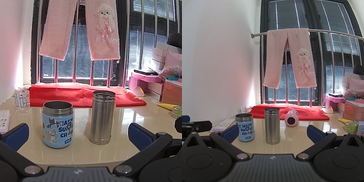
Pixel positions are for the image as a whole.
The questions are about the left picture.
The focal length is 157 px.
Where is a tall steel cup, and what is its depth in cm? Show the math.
Location: (103, 118)
Edge pixels: (100, 145), (104, 90)
Apparent size = √((104 − 100)² + (145 − 90)²) = 55 px
Actual size ≈ 15.5 cm
Depth = focal length × actual size / apparent size = 157 × 15.5 / 55 = 44.2 cm
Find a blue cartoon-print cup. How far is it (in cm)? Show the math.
Location: (58, 127)
Edge pixels: (42, 124), (73, 124)
Apparent size = 73 − 42 = 31 px
Actual size ≈ 7.8 cm
Depth = focal length × actual size / apparent size = 157 × 7.8 / 31 = 39.5 cm
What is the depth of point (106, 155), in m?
0.369
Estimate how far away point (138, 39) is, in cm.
115.2
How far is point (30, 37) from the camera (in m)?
1.102
